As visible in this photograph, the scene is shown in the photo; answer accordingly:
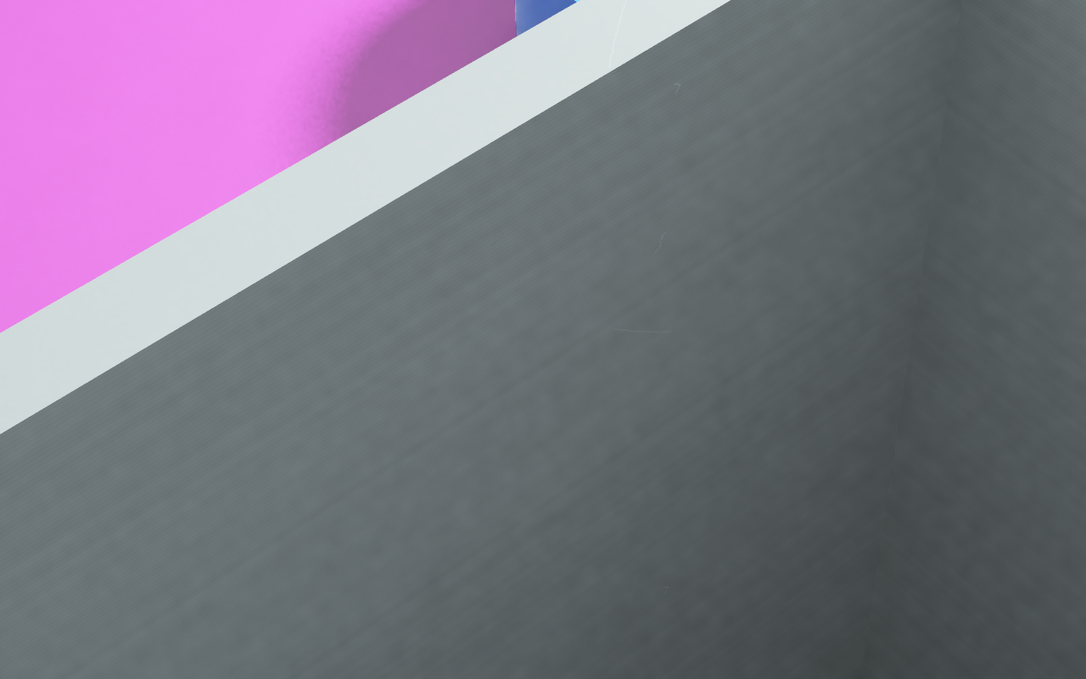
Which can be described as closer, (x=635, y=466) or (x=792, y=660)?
(x=635, y=466)

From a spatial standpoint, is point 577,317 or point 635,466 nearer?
point 577,317

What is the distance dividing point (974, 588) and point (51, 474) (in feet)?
0.578

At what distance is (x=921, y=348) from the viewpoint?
12.74 inches

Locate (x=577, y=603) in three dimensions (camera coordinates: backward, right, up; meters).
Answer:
(-0.305, 0.005, -0.036)

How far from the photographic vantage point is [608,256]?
0.257m

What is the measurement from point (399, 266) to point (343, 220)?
0.011 metres

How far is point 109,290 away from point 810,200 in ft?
0.325

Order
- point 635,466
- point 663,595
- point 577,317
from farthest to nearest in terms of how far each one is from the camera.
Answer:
point 663,595 > point 635,466 > point 577,317

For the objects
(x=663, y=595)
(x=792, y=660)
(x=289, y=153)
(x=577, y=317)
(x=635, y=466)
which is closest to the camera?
(x=577, y=317)

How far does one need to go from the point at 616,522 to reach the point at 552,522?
0.014m

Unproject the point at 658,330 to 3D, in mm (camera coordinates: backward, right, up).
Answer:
(-275, 14, 1)

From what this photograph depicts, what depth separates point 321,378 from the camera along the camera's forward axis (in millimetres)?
235

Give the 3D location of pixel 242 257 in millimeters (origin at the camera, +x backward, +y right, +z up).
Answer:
(-220, -30, 8)

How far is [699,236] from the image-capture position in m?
0.268

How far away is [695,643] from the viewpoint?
33.9cm

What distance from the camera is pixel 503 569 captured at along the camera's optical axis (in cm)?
28.6

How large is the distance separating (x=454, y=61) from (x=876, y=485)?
0.796ft

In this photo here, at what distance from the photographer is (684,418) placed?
293mm

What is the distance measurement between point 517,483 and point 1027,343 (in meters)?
0.076

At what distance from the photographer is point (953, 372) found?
1.050ft

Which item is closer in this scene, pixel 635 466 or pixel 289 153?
pixel 635 466

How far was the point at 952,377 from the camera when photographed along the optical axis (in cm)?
32.1
